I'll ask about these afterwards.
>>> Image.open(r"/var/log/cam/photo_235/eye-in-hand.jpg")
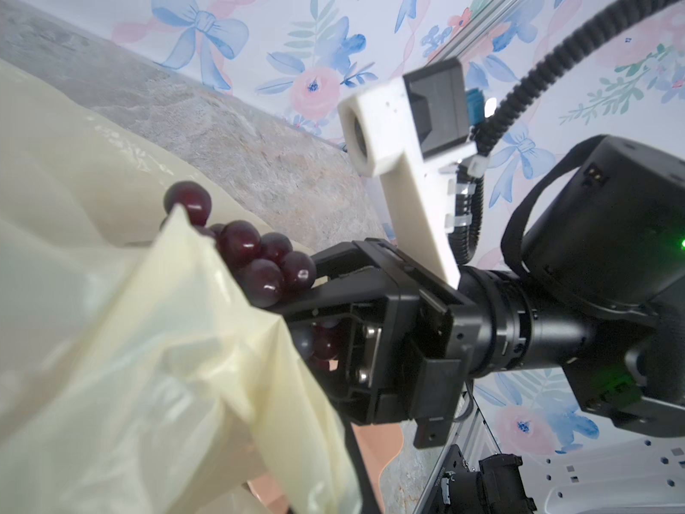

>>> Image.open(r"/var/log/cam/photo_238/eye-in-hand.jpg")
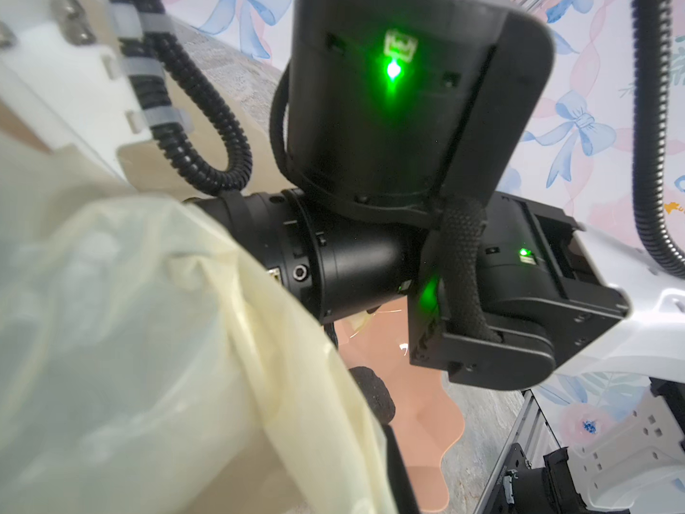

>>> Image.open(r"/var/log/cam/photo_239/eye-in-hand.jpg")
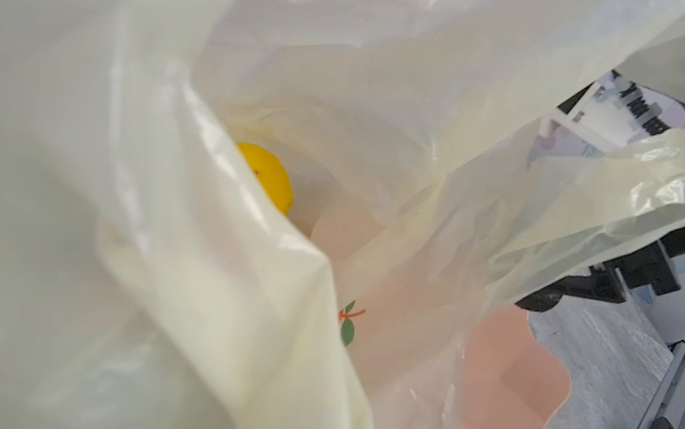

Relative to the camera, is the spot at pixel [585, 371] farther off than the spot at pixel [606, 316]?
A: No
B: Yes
A
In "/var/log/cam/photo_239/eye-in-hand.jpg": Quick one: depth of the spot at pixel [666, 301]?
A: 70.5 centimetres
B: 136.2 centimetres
A
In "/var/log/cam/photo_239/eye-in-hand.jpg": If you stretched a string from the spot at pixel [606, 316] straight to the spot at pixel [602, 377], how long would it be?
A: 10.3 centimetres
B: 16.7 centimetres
A
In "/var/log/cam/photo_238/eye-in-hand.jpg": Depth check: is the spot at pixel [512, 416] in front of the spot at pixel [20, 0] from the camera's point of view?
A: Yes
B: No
B
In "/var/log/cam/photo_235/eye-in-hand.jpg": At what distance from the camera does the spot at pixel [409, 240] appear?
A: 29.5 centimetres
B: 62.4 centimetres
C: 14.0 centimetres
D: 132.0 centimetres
C
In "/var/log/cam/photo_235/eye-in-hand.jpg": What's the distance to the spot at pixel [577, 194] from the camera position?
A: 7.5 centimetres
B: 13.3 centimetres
B
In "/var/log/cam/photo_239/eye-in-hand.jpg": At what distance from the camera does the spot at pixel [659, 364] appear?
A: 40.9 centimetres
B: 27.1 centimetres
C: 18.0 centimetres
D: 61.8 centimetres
D
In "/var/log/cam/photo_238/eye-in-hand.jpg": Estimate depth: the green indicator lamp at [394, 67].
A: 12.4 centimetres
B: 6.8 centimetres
B
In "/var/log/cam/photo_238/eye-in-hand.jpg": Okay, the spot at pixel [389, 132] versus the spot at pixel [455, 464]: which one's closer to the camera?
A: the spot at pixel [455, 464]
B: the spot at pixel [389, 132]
B
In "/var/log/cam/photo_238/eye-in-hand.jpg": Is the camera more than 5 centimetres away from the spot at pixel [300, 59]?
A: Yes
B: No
A
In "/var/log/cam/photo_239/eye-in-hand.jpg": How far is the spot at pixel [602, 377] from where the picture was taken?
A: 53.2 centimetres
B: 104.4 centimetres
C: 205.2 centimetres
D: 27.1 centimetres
A
